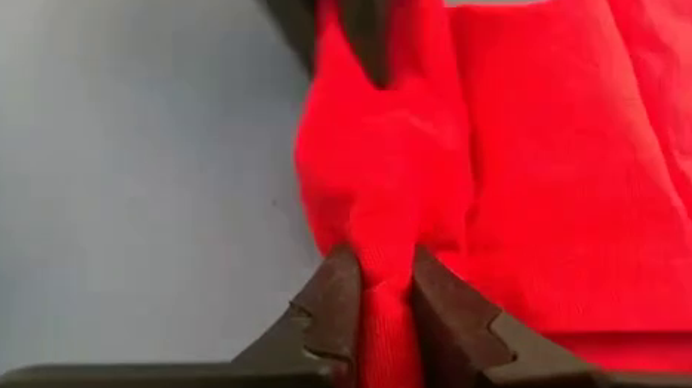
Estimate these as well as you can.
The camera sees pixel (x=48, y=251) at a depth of 12.9 centimeters.
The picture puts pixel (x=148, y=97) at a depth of 14.4 centimeters.
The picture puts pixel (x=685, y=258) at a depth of 11.2 centimeters.
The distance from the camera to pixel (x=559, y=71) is 13.1 centimeters.
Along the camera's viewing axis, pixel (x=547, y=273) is 11.2 centimeters out.
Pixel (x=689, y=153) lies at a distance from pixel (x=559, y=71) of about 3.8 centimeters.
